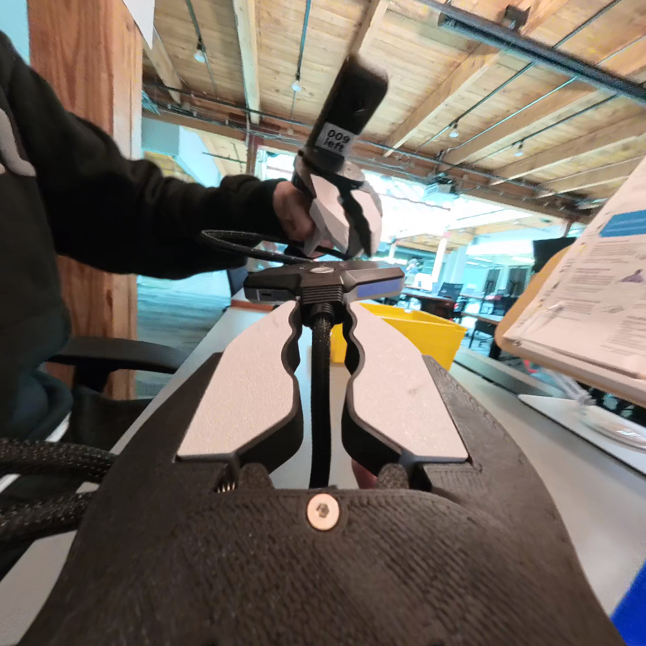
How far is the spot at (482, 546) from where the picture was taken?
Its depth is about 4.6 centimeters.
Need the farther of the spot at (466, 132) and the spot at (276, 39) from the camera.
The spot at (466, 132) is further away.
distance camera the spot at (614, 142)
The spot at (614, 142) sits about 370.0 centimeters away.
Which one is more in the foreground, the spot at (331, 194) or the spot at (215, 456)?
The spot at (215, 456), by the look of it.
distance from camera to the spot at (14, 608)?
Maybe 12.4 centimeters.
